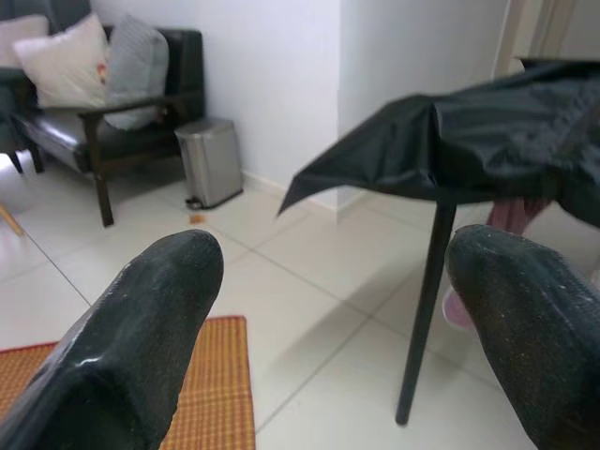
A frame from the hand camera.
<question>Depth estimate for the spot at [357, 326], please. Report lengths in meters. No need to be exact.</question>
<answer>1.09 meters</answer>
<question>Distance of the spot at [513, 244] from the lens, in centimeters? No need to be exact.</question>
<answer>8 centimeters</answer>
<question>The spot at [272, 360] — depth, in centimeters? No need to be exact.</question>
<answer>101 centimeters</answer>
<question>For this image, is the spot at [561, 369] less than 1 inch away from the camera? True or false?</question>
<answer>false</answer>
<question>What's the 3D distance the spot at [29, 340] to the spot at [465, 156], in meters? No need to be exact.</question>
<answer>1.21 meters</answer>
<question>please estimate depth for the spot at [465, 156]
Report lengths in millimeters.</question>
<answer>488 millimeters</answer>
